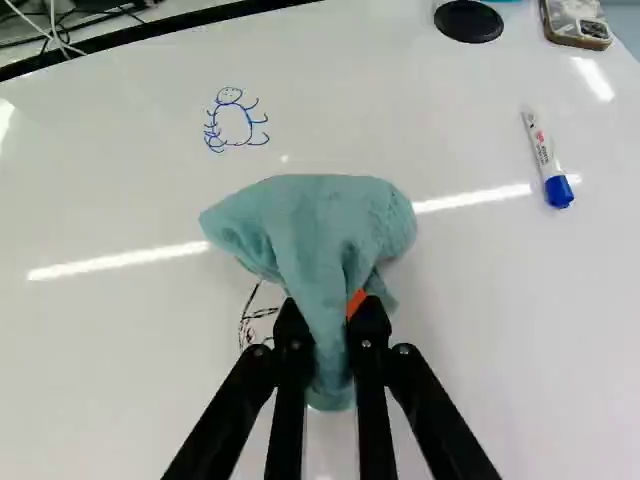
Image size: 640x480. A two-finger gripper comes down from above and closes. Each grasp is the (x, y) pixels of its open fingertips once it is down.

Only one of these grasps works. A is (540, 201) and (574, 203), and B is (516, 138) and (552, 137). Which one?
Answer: B

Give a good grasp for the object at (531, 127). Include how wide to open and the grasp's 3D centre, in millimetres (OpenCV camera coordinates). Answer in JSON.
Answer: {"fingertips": [[529, 165], [561, 165]], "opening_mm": 32, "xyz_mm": [215, -85, 233]}

